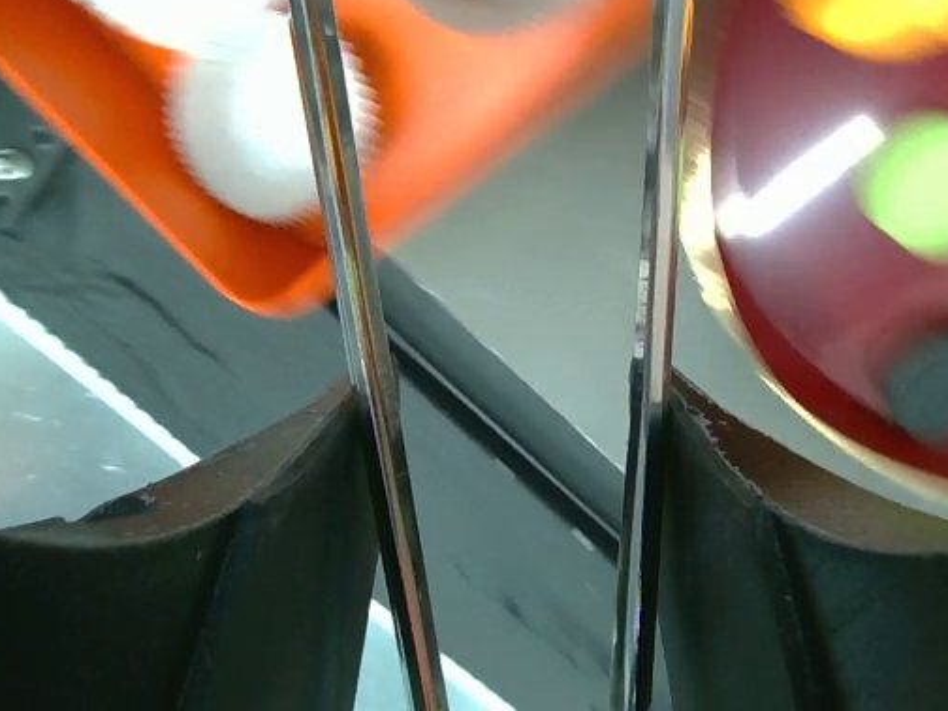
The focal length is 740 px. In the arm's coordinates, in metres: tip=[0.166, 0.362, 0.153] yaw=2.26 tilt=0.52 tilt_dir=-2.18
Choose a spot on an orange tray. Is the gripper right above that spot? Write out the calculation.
Orange tray: pixel (94, 81)
Where the gripper would land: (574, 183)
Gap right in the image ≈ -0.171 m
Gap up in the image ≈ 0.037 m
Image right, in the arm's axes = (cos(yaw), sin(yaw)) = (cos(2.26), sin(2.26)) = (-0.636, 0.772)
Image up, in the arm's axes = (-sin(yaw), cos(yaw)) = (-0.772, -0.636)
Move = gap right × image right + gap up × image up = -0.171 × (-0.636, 0.772) + 0.037 × (-0.772, -0.636) = (0.080, -0.156) m
New position = tip + move = (0.166, 0.362) + (0.080, -0.156) = (0.246, 0.206) m
Distance to move = √(0.080² + (-0.156)²) = 0.175 m
Lined up (within 0.02 m)? 0.175 ≥ 0.02, so no
